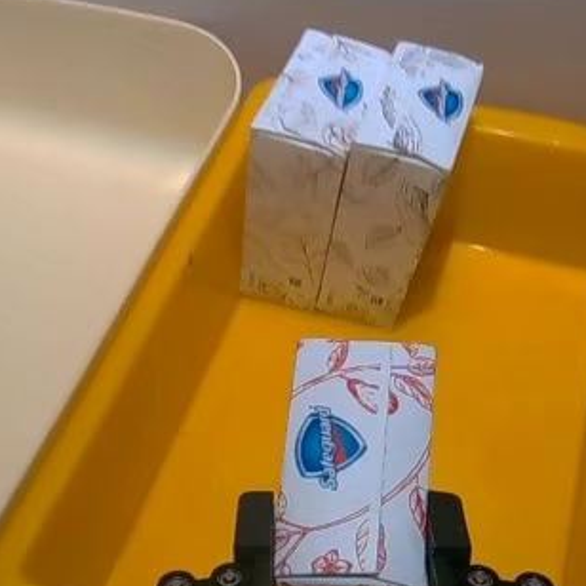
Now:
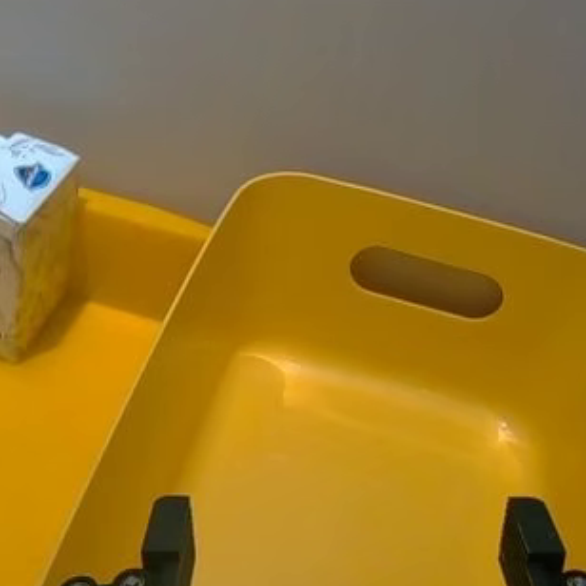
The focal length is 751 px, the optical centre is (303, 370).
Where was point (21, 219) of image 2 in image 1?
[448, 165]
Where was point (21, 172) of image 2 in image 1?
[428, 97]
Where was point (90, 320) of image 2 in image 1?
[458, 267]
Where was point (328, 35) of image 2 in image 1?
out of view
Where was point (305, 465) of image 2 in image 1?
out of view
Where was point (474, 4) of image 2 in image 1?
out of view
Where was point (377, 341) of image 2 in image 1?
out of view
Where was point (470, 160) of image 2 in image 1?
out of view
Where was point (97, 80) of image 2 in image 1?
out of view
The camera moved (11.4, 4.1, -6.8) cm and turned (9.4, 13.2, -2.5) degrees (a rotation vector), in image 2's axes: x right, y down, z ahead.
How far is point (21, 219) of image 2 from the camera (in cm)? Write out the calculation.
Match in image 1: (448, 165)
Lens distortion: small
Without the rotation = (448, 165) rotated by (-9.4, -13.2, 2.5) degrees = (277, 298)
Parallax in x = 277 - 21 = 256 px
Pixels from centre = 277 - 303 = -26 px
Depth = (focal length * move right - pixels from centre * move ahead) / parallax = (751 * 11.4 - (-26) * (-6.8)) / 256 = (8561.4 - 176.8) / 256 = 8384.6 / 256 = 32.8 cm
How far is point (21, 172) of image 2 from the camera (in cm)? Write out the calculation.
Match in image 1: (428, 97)
Lens distortion: small
Without the rotation = (428, 97) rotated by (-9.4, -13.2, 2.5) degrees = (260, 234)
Parallax in x = 260 - 21 = 239 px
Pixels from centre = 260 - 303 = -43 px
Depth = (focal length * move right - pixels from centre * move ahead) / parallax = (751 * 11.4 - (-43) * (-6.8)) / 239 = (8561.4 - 292.4) / 239 = 8269 / 239 = 34.6 cm
